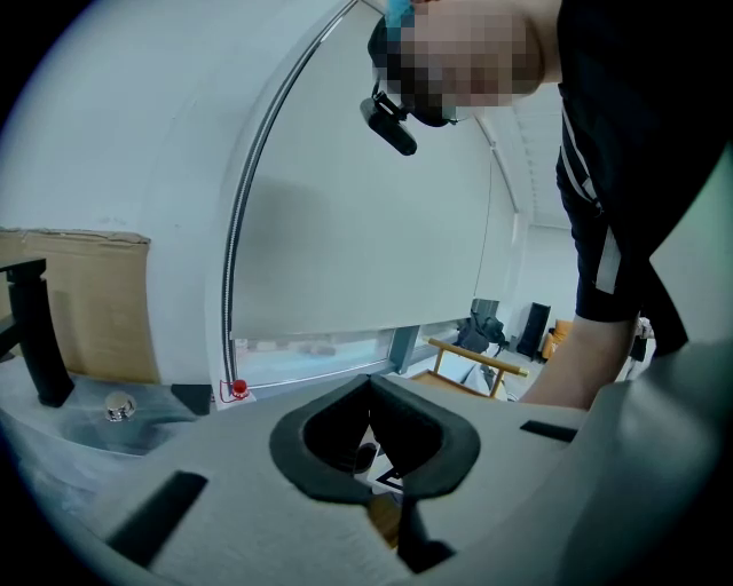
Looking at this photo, what's the depth of the surface at (235, 161), in inches? Just the number.
12
Looking at this photo, what's the depth of the surface at (273, 367), in inches? Just the number.
28
Looking at this photo, what's the depth of the surface at (482, 341), in inches? Just the number.
60
Looking at this photo, what's the depth of the surface at (465, 203), in inches? Just the number.
40
Looking at this photo, what's the depth of the surface at (499, 153), in inches? Just the number.
55
Looking at this photo, what's the depth of the surface at (270, 290), in inches? Just the number.
18
